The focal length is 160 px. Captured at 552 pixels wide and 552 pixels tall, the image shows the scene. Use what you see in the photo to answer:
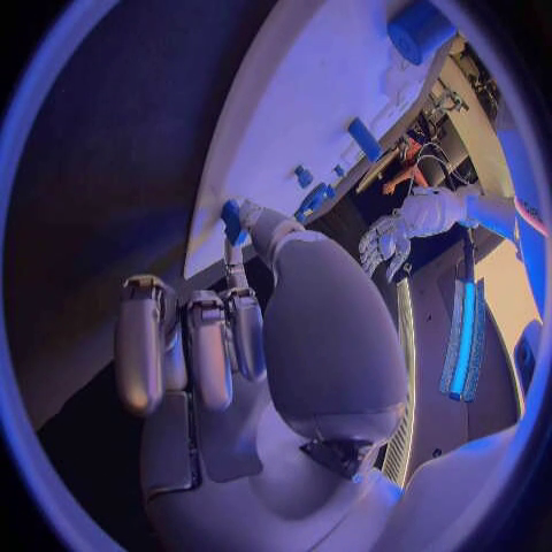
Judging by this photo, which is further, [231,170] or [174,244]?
[174,244]

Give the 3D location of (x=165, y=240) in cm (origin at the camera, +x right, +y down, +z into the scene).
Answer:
(-8.1, -2.1, 10.2)

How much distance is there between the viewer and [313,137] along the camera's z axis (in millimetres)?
99

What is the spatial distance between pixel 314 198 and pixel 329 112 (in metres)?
0.185

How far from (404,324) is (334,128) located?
270.2 centimetres

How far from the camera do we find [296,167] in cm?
12.7

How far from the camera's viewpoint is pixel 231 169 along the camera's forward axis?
0.081 m

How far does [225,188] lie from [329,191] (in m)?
0.284

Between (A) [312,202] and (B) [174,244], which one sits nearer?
(B) [174,244]

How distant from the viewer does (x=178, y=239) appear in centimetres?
11.5

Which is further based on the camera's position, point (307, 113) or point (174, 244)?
point (174, 244)

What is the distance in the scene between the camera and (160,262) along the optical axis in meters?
0.117

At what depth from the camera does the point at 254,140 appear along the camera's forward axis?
0.235ft

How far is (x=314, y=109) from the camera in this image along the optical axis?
7.1 cm

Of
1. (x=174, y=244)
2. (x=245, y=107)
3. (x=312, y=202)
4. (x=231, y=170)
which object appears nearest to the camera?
(x=245, y=107)

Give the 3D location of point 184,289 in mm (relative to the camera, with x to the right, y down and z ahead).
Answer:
(-126, 16, 207)

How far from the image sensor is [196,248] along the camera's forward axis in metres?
0.137

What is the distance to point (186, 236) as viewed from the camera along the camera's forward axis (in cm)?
12.0

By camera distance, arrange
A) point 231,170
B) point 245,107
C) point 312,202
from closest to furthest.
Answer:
point 245,107 < point 231,170 < point 312,202

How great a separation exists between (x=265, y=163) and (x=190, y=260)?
0.341 ft

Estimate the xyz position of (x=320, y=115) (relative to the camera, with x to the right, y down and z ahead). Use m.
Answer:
(0.032, -0.084, 0.079)

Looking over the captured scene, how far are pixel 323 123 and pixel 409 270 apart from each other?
3.698 meters
